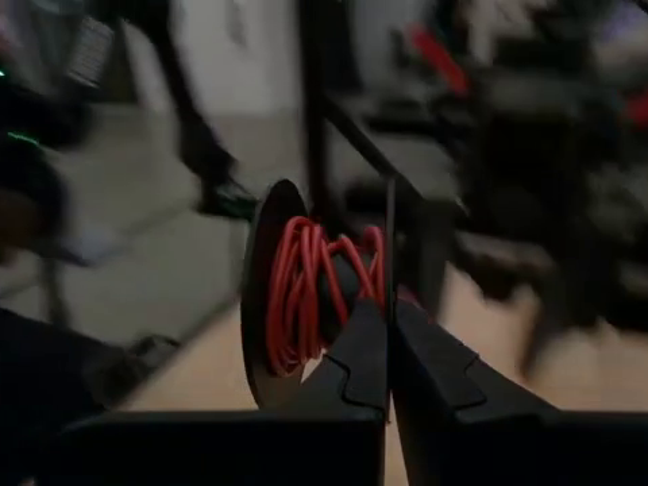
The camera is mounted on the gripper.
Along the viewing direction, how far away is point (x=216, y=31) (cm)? 442.5 cm.
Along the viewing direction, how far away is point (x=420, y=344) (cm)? 7.9 cm.
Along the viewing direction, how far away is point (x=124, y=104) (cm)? 472.2 cm.
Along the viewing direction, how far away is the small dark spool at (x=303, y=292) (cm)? 12.8 cm.
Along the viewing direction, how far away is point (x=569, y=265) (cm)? 20.5 cm.
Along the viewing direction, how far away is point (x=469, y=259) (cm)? 24.9 cm.
